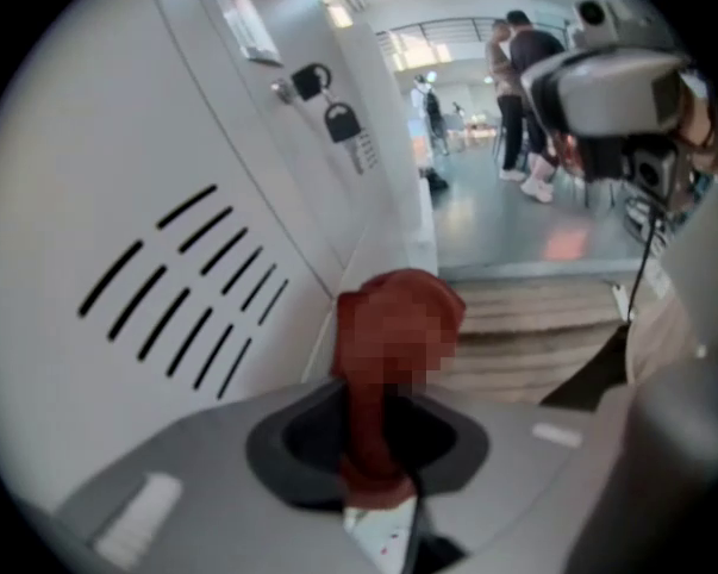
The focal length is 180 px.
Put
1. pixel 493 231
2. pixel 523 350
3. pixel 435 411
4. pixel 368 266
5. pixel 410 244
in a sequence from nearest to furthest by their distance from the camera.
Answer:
pixel 435 411, pixel 368 266, pixel 410 244, pixel 523 350, pixel 493 231

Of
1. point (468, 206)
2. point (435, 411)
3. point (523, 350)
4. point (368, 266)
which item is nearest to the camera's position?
point (435, 411)

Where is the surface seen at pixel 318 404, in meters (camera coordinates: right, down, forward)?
(-0.017, 0.048, 0.065)

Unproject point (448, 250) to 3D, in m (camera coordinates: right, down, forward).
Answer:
(0.585, -0.240, 1.093)

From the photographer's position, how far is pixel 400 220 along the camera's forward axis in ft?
1.42

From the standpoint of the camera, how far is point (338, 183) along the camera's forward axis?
0.494ft

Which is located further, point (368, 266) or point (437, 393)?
point (368, 266)

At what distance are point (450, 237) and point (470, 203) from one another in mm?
524

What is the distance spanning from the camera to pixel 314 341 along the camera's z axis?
0.369ft

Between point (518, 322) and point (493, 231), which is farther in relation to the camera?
point (493, 231)

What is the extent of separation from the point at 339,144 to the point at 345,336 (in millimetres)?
182

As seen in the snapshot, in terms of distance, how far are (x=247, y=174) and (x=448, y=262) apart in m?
1.14

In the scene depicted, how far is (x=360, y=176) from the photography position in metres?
0.20

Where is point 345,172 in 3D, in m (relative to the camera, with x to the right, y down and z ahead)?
(-0.014, -0.118, 0.165)

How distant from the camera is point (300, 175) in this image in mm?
104

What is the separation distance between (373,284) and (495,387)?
3.098 ft

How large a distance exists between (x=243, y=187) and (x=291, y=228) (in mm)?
34

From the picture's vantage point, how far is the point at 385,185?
0.32 m

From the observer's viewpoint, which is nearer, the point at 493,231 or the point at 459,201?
the point at 493,231

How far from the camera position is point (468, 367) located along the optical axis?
75.2cm

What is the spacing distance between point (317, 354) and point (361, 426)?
52 mm

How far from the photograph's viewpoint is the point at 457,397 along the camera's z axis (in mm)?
63

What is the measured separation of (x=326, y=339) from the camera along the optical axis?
123 mm
